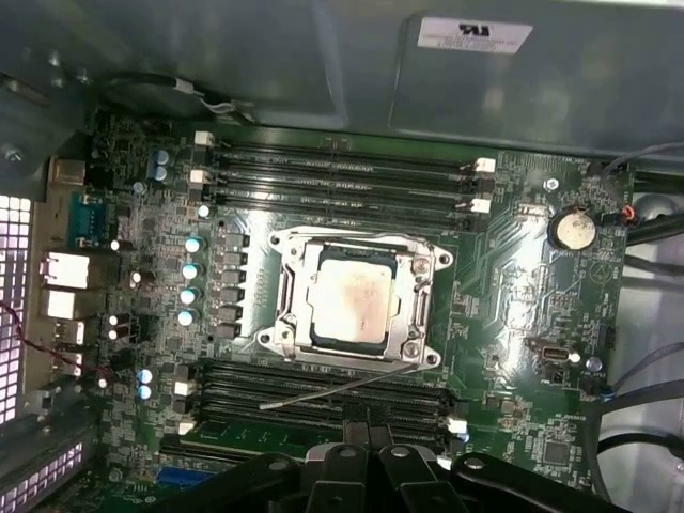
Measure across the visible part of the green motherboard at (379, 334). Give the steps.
True span ≈ 28.7 cm
Edges: (108, 314), (610, 352)
Apparent span = √((610 − 108)² + (352 − 314)²) = 503 px
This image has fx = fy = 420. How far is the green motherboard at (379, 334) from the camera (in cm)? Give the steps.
Depth = focal length × true span ÷ apparent span = 420 × 28.7 ÷ 503 = 24.0 cm
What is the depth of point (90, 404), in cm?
25.1
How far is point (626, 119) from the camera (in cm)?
17.2
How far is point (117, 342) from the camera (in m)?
0.248
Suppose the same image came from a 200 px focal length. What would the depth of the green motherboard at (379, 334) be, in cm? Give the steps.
Depth = focal length × true span ÷ apparent span = 200 × 28.7 ÷ 503 = 11.4 cm
